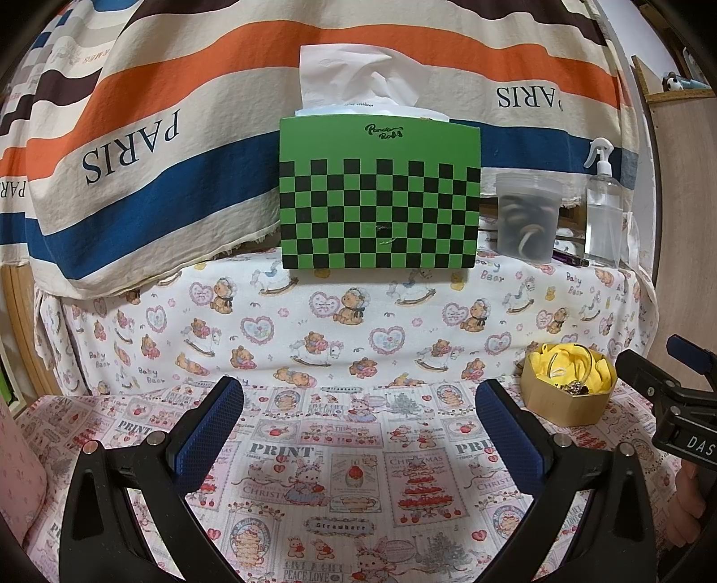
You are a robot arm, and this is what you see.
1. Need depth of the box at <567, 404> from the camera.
roughly 7.6 in
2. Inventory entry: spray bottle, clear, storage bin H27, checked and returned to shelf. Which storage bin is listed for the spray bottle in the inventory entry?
H27
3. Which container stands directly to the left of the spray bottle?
a translucent plastic tub
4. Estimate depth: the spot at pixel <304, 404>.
roughly 10.3 in
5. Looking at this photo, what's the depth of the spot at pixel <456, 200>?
roughly 8.5 in
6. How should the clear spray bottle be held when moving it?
upright, gripped around its body
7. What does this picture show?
A gripper's two dark jaws reach over a surface covered in printed cloth, with a green and black checkered tissue box, a plastic tub, a spray bottle and a small cardboard box holding something yellow, in front of a striped cloth.
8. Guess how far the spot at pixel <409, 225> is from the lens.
roughly 8.7 in
